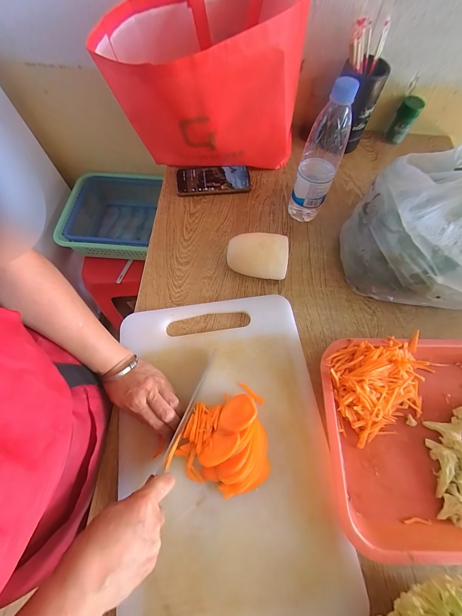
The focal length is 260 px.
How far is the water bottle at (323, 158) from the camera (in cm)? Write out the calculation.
Endpoints: (351, 77), (297, 221)
Physical size ≈ 27.9 cm
Size in the image = √((351 - 297)² + (221 - 77)²) = 154 px
Depth = focal length × physical size / size in the image = 260 × 27.9 / 154 = 47.1 cm
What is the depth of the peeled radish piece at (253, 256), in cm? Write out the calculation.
Endpoints: (226, 256), (288, 256)
Physical size ≈ 11.4 cm
Size in the image = 288 - 226 = 62 px
Depth = focal length × physical size / size in the image = 260 × 11.4 / 62 = 47.8 cm
